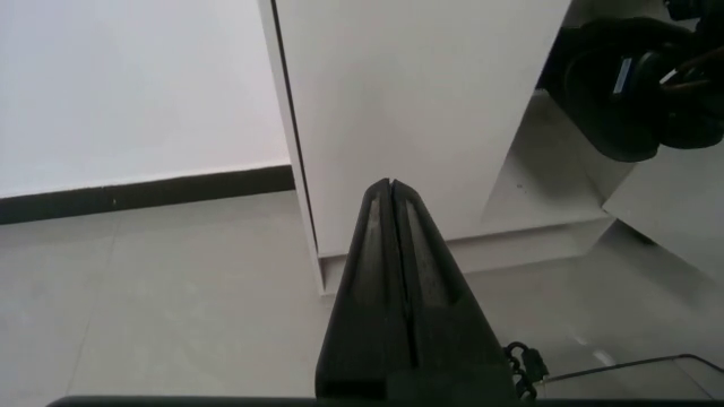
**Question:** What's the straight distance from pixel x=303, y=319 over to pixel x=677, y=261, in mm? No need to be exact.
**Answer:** 682 millimeters

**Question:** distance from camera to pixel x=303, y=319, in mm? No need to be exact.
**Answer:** 607 millimeters

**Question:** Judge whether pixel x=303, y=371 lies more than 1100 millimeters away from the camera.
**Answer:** No

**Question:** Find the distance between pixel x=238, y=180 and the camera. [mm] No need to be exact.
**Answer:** 704 millimeters

